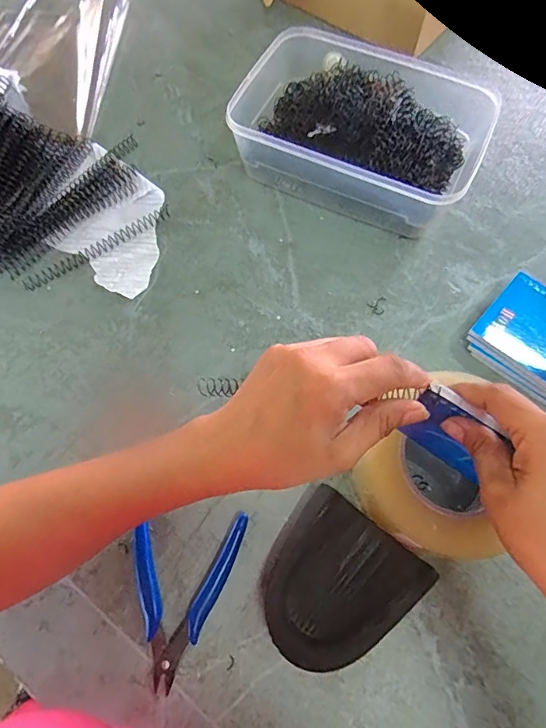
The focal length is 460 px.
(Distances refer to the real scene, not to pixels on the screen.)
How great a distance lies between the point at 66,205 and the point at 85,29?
0.286 m

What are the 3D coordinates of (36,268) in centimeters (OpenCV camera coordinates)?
(-22.7, -9.1, 44.2)

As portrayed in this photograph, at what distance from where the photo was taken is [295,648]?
309 millimetres

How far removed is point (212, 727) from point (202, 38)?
2.356 feet

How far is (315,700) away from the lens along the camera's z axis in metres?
0.316

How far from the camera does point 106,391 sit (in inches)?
15.70

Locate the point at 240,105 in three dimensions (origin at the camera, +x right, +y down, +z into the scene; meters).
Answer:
(-0.032, -0.253, 0.451)

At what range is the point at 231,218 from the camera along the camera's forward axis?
0.470 metres

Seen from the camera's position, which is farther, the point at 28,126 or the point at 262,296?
the point at 28,126

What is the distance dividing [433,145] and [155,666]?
1.704ft

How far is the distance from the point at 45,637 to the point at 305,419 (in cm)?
26.8

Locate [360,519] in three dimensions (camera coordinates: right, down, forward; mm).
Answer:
(63, 112, 332)

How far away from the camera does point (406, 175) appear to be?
0.444 m

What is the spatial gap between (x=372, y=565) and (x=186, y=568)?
0.449ft

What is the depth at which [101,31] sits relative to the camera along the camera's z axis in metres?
0.577

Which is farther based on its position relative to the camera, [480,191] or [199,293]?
[480,191]

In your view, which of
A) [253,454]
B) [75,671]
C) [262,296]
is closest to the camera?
[253,454]

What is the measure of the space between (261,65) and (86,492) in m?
0.433

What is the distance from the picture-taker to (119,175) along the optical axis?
479 mm

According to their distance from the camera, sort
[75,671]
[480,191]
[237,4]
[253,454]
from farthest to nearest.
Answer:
[237,4], [480,191], [75,671], [253,454]

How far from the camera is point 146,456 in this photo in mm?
251

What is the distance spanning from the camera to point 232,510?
35.8 centimetres

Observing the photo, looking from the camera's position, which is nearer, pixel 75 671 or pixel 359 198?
pixel 75 671
